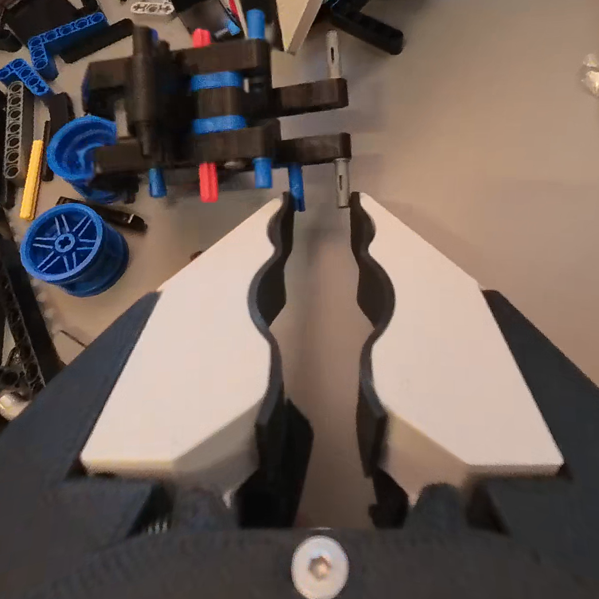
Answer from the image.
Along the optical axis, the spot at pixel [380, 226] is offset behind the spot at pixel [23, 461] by 0.043 m.
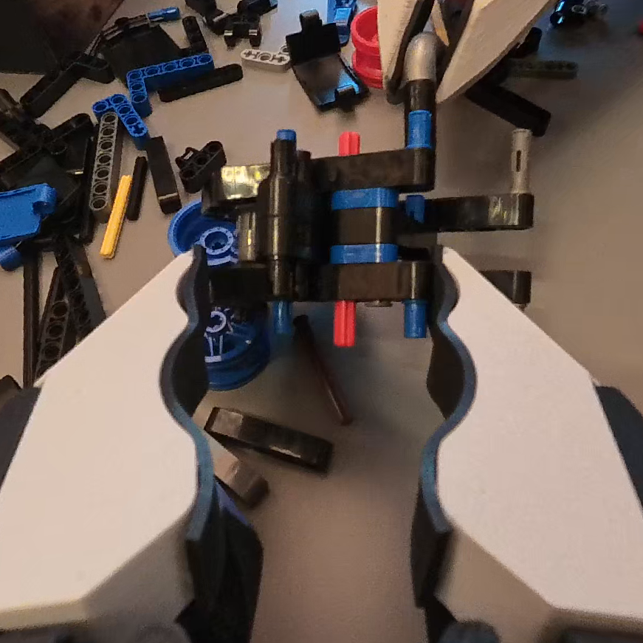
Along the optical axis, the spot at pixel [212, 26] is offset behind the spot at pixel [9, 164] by 0.045 m.
